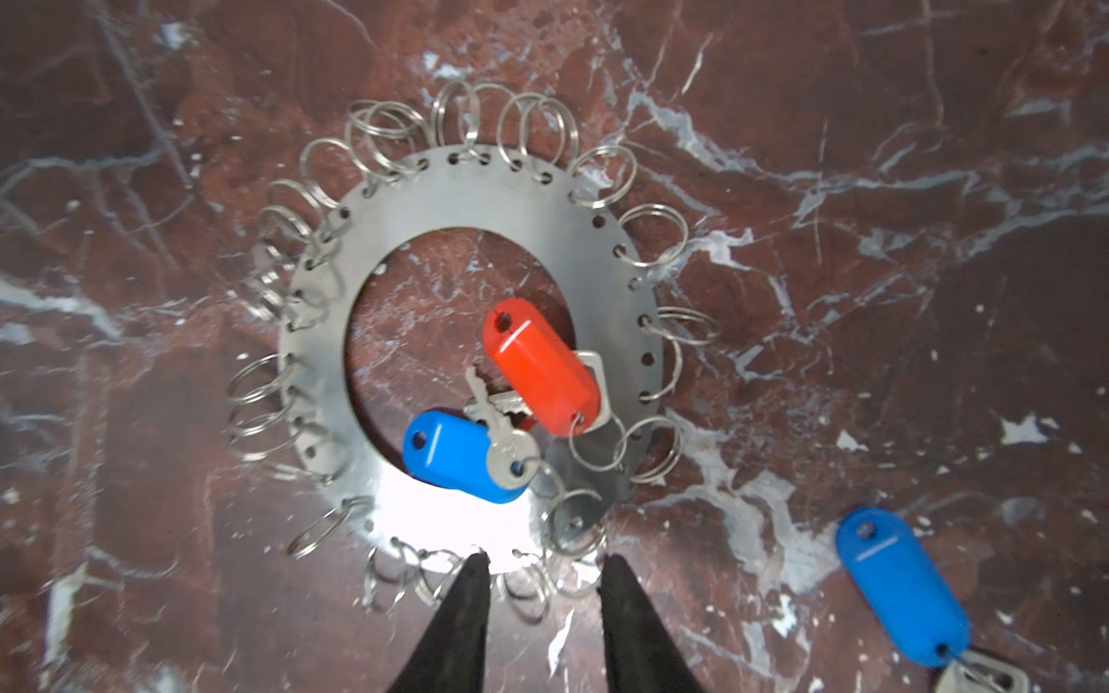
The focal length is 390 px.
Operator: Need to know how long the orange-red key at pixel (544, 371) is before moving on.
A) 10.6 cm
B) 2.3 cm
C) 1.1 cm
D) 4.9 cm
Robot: D)
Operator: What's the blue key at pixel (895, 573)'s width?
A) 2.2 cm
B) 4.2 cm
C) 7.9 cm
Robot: A)
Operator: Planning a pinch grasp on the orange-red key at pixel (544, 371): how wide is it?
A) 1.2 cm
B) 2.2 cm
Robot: B)
